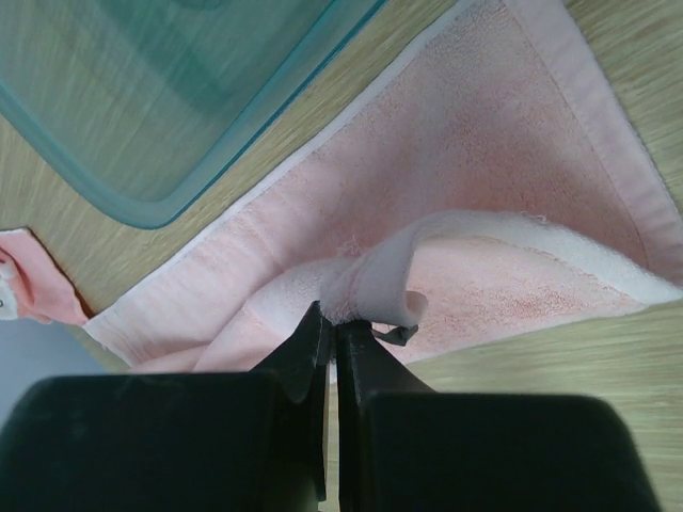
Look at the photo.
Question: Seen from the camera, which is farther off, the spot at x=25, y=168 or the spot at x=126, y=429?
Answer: The spot at x=25, y=168

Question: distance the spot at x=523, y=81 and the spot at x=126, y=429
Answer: 190 mm

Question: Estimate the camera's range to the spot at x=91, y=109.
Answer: 344 mm

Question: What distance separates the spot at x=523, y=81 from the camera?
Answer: 174 mm

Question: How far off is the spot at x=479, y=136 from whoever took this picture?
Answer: 196 mm

